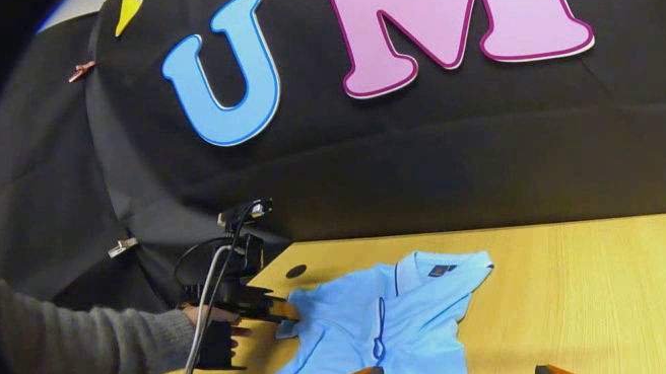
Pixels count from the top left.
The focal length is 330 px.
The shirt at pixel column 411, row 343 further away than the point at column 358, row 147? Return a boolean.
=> False
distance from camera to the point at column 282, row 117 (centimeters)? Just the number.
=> 57.9
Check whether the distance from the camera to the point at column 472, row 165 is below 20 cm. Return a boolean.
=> False
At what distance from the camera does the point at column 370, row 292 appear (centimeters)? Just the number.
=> 51.9
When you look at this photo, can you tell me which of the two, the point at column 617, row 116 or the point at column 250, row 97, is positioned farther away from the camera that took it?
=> point at column 250, row 97
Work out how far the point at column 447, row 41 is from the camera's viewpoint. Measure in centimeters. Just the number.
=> 37.9
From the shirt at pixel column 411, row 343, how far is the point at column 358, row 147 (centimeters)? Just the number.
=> 35.7
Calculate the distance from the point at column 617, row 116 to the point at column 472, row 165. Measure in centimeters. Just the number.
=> 24.1
